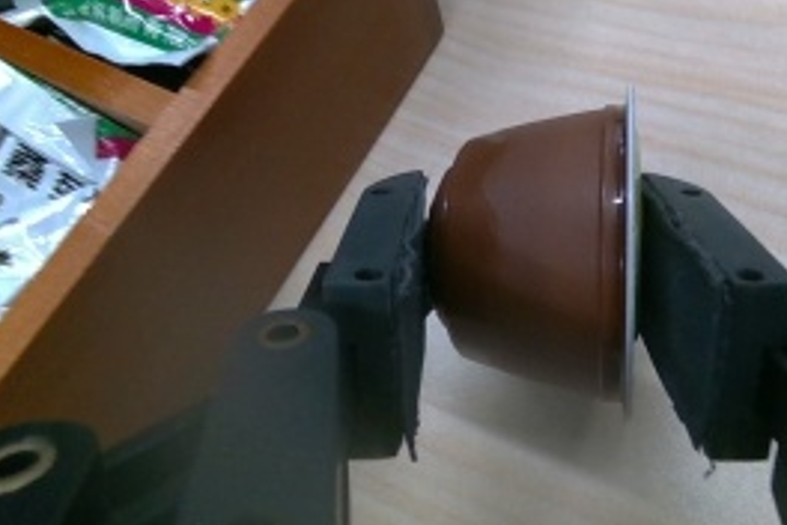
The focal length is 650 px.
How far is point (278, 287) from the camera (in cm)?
14.6
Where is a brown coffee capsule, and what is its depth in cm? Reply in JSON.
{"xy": [535, 263], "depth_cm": 8.5}
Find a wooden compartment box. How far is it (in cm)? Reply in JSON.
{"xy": [245, 171], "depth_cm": 12.2}
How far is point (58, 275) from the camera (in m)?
0.097
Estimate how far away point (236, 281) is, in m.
0.131
